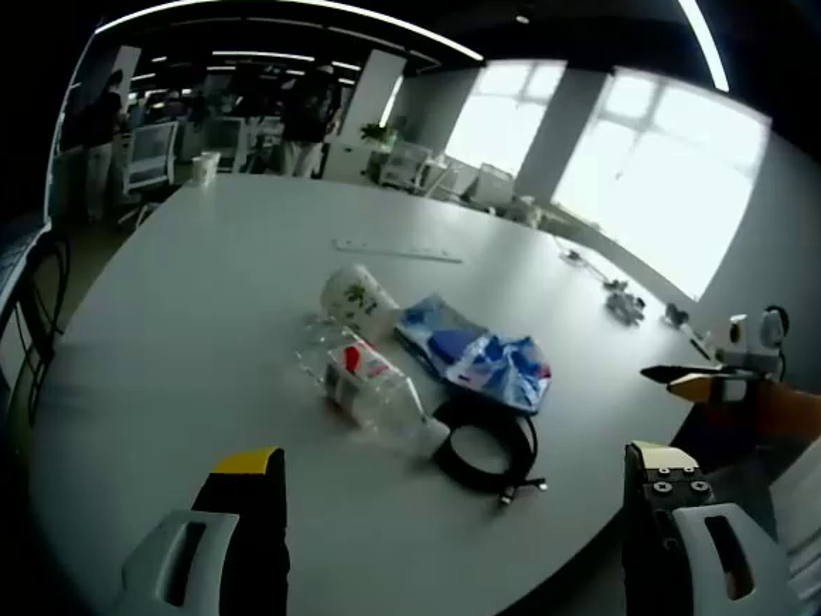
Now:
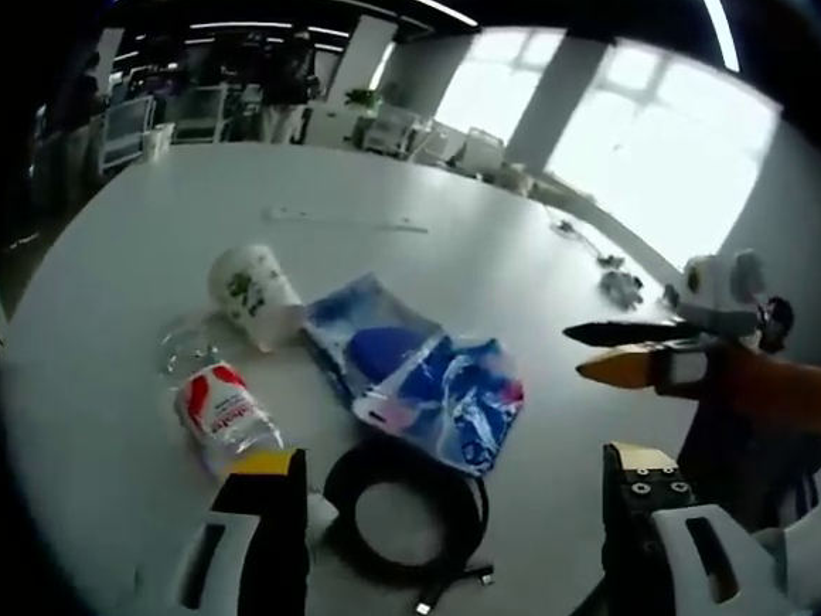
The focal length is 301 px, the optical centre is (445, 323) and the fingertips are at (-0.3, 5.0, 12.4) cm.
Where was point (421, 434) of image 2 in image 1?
[494, 387]
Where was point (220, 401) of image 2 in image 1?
[370, 360]
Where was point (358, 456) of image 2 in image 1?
[448, 408]
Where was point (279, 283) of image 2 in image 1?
[383, 294]
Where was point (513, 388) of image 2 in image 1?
[543, 370]
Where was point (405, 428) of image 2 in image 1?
[482, 385]
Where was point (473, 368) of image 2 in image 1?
[517, 354]
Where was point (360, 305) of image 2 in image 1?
[430, 315]
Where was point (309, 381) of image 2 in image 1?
[406, 363]
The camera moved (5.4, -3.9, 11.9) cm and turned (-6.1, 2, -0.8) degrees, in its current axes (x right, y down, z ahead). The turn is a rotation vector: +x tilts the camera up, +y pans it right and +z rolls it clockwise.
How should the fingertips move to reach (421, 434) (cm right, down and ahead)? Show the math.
Match in image 1: (494, 387)
Lens distortion: small
With the camera's turn undone = (494, 387) rotated by (6.1, -2, 0.8) degrees = (482, 354)
Shift in y = 354 - 434 = -80 px
Pixels from centre = 354 - 323 = 31 px
Depth = (focal length * move down - pixels from centre * move ahead) / shift = (301 * (-3.9) - 31 * 11.9) / (-80) = (-1173.9 - 368.9) / (-80) = -1542.8 / (-80) = 19.3 cm
Right of the camera: about -1.6 cm
Down from the camera: about 7.5 cm
From the fingertips = (right, down, depth) - fingertips = (-1.6, 7.5, 19.3) - (-0.3, 5.0, 12.4) = (-1.3, 2.5, 6.9) cm
Between the fingers? no
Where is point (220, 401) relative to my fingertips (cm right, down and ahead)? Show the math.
Match in image 1: (370, 360)
Lens distortion: too large to triangulate
Depth: about 12.9 cm
Right of the camera: about -12.6 cm
Down from the camera: about 4.4 cm
From the fingertips = (right, down, depth) - fingertips = (-12.6, 4.4, 12.9) - (-0.3, 5.0, 12.4) = (-12.3, -0.6, 0.5) cm
Between the fingers? no
